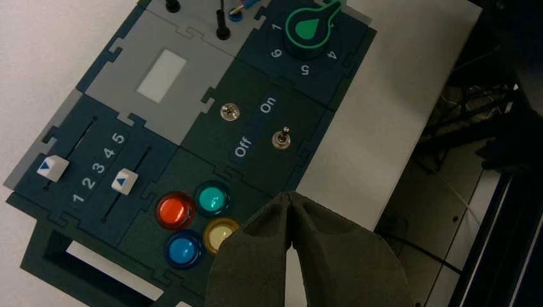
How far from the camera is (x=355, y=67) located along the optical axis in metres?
0.274

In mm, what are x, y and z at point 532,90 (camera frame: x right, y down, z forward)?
(260, -64, 274)

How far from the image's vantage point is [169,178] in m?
0.244

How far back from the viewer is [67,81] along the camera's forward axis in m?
0.339

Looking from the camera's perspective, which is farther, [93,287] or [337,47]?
[337,47]

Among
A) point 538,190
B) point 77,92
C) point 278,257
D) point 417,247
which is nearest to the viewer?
point 278,257

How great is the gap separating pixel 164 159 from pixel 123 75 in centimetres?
8.9

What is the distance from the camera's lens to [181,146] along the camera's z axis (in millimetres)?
249

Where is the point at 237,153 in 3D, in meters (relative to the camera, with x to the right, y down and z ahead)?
(-0.030, -0.001, 0.252)

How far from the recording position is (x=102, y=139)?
24.5 centimetres

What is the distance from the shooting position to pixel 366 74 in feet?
1.218

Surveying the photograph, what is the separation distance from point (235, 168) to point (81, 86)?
0.160 m

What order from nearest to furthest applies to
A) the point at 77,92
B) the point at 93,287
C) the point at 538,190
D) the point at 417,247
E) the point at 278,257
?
the point at 278,257 → the point at 93,287 → the point at 77,92 → the point at 538,190 → the point at 417,247

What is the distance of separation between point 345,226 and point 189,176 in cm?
18.0

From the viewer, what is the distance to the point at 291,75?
0.880 ft

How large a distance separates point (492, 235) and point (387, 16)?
314 millimetres

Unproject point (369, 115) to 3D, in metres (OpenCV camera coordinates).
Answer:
(0.129, -0.051, 0.362)

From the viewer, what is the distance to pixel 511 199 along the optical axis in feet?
1.073

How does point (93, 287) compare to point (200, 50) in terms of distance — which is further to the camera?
point (200, 50)

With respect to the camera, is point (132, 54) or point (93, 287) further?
point (132, 54)

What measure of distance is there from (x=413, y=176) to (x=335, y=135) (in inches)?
13.65

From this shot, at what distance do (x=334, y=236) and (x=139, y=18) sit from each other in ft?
0.917

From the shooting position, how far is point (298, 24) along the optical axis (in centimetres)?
25.4
